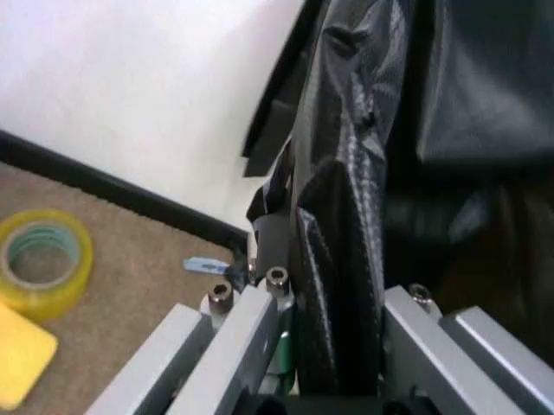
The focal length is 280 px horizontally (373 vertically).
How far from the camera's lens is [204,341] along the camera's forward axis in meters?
0.083

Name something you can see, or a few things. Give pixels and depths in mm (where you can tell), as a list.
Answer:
- garbage bag (346, 215)
- yellow tape roll (43, 259): 424 mm

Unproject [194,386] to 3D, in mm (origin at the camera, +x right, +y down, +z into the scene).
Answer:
(-18, 29, 61)

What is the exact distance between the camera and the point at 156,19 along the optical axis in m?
0.361

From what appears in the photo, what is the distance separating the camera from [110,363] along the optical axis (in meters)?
0.413

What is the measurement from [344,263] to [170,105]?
416mm

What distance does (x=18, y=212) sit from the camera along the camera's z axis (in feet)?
1.430

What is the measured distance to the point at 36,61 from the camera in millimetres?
376

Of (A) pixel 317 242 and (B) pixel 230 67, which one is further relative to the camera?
(B) pixel 230 67

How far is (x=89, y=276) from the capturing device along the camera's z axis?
0.451 m

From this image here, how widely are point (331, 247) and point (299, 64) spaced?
309 millimetres

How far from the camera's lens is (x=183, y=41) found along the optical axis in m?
0.380

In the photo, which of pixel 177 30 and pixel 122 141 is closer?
pixel 177 30

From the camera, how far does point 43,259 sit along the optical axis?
42.4cm

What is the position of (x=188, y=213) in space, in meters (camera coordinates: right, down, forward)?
(-0.175, 0.006, 0.560)

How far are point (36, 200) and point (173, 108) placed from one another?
260mm

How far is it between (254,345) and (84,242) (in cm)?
46.0

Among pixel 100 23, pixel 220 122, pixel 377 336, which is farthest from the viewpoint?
pixel 220 122
